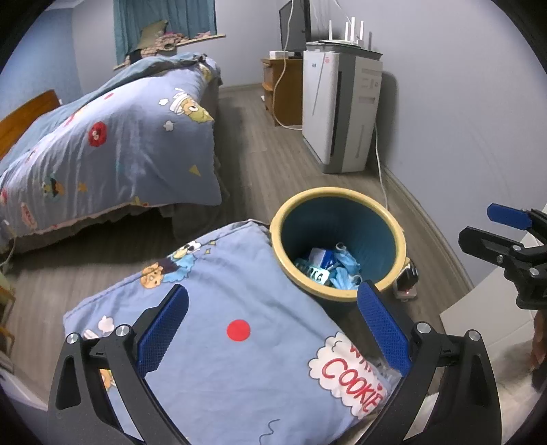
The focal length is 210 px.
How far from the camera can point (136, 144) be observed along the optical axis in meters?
0.440

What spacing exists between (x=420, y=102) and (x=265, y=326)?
83.7cm

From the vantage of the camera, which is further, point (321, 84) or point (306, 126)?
point (306, 126)

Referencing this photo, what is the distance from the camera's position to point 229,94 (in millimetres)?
2272

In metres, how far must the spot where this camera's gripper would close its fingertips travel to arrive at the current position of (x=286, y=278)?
0.213

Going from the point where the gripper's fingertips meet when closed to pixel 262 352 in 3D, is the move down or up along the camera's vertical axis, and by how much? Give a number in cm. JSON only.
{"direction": "down", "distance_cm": 14.7}

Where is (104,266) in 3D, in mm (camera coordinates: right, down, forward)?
(-669, 158, 620)

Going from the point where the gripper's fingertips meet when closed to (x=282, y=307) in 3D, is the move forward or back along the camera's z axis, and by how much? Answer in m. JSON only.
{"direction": "forward", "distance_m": 0.172}

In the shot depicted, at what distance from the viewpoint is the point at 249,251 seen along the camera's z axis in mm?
376

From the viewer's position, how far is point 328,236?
1.749 ft

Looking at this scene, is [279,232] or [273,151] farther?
[273,151]

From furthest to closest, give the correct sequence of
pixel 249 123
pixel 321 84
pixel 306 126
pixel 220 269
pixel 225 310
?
pixel 249 123
pixel 306 126
pixel 321 84
pixel 220 269
pixel 225 310

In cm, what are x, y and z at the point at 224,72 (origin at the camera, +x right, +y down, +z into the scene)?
(-67.9, -210.0, 227.3)

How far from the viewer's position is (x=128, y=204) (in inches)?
21.85

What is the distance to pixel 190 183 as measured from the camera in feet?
1.742

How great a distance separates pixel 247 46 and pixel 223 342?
3114mm

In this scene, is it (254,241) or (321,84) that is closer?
(254,241)

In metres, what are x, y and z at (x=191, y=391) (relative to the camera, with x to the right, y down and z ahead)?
(-0.120, 0.241, 0.219)

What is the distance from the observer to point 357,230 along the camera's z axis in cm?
48.5

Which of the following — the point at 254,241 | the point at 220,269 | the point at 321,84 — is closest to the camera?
the point at 220,269

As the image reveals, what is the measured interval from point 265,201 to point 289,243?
1.293 ft

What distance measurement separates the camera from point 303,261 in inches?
19.81

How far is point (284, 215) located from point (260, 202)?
1.408ft

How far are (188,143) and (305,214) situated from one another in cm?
33.4

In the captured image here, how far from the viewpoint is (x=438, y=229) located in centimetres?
59.7

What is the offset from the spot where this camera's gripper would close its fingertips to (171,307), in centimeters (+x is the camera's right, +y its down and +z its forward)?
(-4.9, 0.5, -4.3)

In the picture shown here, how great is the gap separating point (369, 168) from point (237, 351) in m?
1.012
